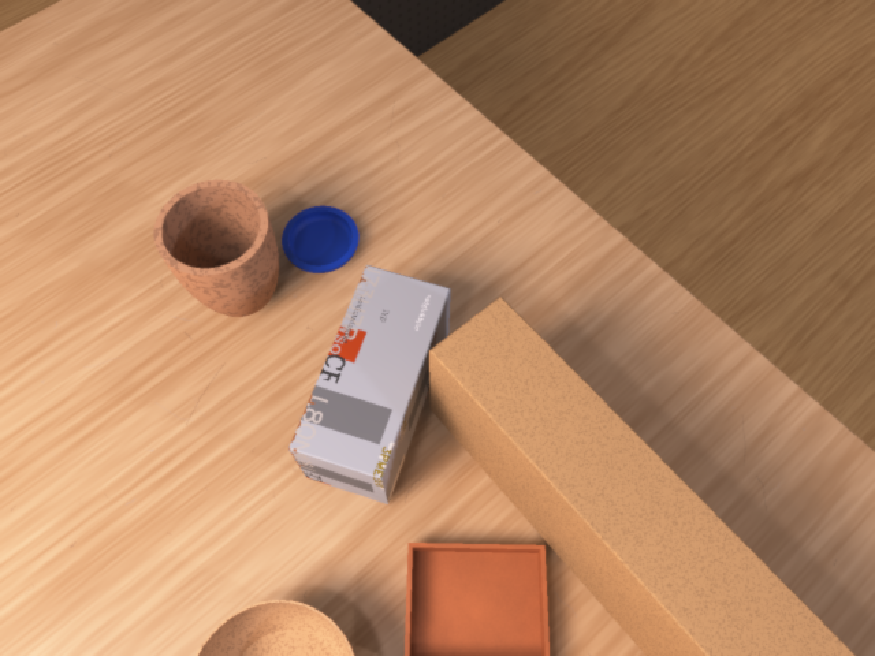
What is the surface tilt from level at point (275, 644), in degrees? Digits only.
0
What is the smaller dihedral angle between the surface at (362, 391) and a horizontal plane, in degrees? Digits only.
0
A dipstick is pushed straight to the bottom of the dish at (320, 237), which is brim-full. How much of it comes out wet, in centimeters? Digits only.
0.7
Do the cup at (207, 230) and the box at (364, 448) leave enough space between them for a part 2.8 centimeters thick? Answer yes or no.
Yes
